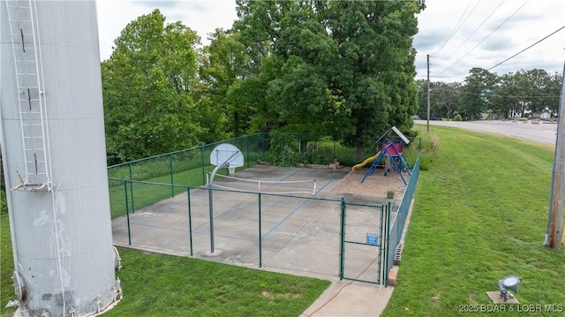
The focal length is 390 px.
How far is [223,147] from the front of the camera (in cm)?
1377

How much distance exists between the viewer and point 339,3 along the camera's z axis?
22.8 metres

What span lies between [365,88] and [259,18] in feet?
29.4

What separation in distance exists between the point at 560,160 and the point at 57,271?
1271cm

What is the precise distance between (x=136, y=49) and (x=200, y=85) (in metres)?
7.12

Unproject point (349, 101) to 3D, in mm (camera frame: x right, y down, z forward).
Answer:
(3754, -3182, 22000)

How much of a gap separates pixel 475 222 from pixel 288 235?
6.45 metres

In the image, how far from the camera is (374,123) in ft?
76.3

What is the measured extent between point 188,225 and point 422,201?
9576 mm

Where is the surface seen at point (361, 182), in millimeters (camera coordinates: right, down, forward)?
(4185, 1263, 20688)

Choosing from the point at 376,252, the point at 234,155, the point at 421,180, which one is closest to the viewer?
the point at 376,252

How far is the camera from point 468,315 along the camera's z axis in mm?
7809

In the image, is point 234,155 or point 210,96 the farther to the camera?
point 210,96

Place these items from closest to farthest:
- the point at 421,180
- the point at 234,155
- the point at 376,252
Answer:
the point at 376,252
the point at 234,155
the point at 421,180

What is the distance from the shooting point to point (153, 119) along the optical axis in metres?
24.4

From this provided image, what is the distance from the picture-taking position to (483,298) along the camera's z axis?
8391 mm

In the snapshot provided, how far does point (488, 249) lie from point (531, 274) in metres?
1.58

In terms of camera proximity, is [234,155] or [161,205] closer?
[234,155]

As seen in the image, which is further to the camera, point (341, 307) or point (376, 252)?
point (376, 252)

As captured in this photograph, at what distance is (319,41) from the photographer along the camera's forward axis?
21.5 meters

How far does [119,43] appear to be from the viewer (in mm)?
25172

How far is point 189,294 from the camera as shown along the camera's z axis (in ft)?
29.3

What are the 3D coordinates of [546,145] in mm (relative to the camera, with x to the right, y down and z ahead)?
(21801, -1096, 32312)
